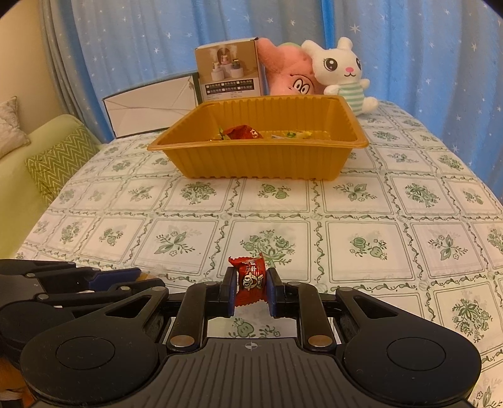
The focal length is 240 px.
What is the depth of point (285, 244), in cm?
22.7
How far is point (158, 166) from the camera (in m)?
0.379
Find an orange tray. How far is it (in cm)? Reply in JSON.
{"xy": [308, 159], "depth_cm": 26.0}
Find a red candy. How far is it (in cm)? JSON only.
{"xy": [250, 268], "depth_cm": 14.0}
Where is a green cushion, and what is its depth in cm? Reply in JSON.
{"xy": [51, 167], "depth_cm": 82.9}
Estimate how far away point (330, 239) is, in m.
0.223
